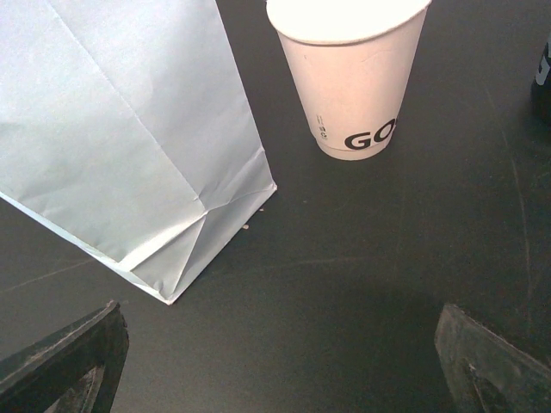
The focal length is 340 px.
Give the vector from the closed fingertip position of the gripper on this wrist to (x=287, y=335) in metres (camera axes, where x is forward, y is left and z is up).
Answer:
(0.105, -0.007, -0.043)

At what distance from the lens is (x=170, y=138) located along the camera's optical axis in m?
0.152

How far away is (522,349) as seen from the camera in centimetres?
6.9

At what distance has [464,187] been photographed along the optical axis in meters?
0.223

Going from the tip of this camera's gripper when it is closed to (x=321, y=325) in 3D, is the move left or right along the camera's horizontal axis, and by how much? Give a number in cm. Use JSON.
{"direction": "right", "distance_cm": 2.6}

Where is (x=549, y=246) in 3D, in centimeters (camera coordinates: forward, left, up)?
(19.2, -16.0, -2.2)

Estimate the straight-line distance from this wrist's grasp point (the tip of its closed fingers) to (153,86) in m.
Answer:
0.103

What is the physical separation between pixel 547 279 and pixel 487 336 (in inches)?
5.99

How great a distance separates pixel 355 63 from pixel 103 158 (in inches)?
5.09

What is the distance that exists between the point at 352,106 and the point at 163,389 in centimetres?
20.4

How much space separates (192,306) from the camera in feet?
0.733

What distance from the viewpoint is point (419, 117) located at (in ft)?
0.858

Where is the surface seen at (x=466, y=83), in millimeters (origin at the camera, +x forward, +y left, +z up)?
(269, -156, 100)

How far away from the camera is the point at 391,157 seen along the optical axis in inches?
9.79

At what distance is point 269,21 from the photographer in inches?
14.91

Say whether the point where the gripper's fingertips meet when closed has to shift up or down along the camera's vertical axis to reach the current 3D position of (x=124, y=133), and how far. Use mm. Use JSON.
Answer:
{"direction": "up", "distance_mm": 63}

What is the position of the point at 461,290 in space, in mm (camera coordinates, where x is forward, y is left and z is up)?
(191, -108, -47)

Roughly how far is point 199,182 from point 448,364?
136mm

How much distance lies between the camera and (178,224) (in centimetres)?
18.8

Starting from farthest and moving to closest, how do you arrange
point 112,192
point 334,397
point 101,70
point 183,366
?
point 183,366 → point 334,397 → point 112,192 → point 101,70

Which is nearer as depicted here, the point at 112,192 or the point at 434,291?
the point at 112,192

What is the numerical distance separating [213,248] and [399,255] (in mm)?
120

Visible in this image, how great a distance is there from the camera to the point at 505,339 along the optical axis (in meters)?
0.073

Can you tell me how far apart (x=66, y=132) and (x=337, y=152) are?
0.180 meters

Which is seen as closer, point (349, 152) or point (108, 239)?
point (108, 239)

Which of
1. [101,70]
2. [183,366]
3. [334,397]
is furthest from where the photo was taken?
[183,366]

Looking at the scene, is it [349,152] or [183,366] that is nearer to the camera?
[183,366]
